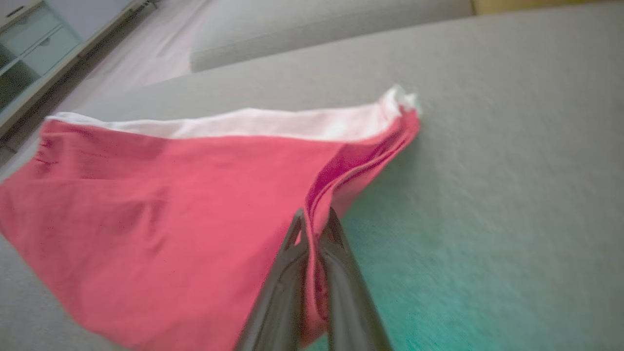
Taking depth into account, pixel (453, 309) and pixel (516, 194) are 7 cm apart.
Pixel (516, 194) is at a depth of 12 cm.
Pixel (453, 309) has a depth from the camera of 10 cm.
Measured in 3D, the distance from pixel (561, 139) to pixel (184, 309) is 22 cm.
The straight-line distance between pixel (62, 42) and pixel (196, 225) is 254 cm.
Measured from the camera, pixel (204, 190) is 16 cm away.
